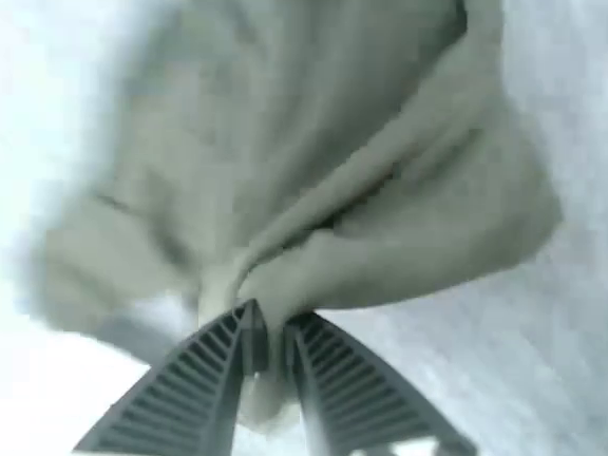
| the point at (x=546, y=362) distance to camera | 21.3 centimetres |
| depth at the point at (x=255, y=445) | 24.9 centimetres |
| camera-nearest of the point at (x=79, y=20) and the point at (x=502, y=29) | the point at (x=502, y=29) |
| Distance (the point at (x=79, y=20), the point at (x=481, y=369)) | 26.5 centimetres |
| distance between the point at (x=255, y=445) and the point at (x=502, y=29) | 22.6 centimetres |
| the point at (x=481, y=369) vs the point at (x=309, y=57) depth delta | 4.7 centimetres |
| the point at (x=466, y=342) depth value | 22.0 centimetres |
